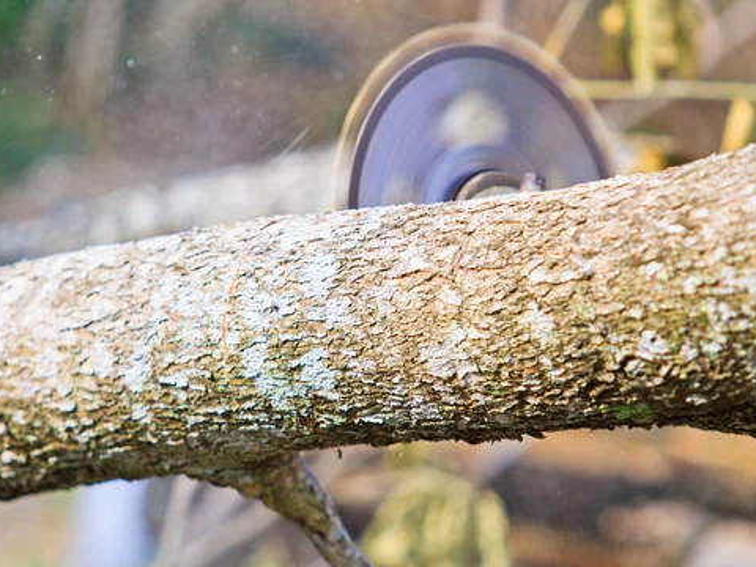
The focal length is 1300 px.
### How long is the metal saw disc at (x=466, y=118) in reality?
I'd say 0.113 m.

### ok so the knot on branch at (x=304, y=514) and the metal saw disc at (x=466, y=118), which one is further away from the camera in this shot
The more distant is the metal saw disc.

